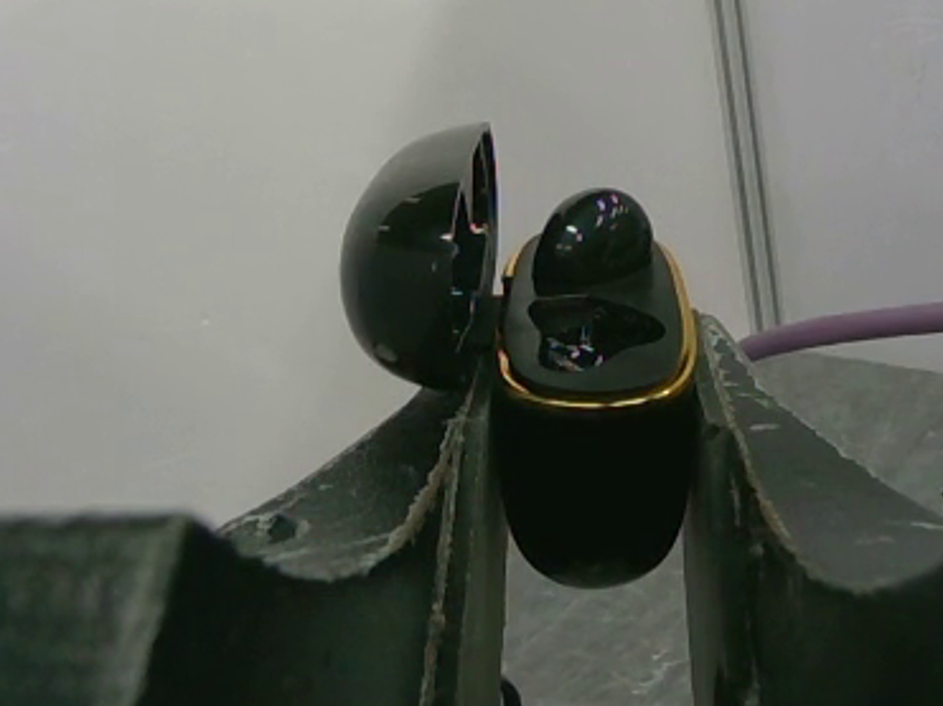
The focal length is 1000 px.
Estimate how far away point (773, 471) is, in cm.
9.1
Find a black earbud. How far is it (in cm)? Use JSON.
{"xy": [593, 245], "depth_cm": 13.8}
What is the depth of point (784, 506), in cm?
8.2
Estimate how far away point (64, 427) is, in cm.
65.2
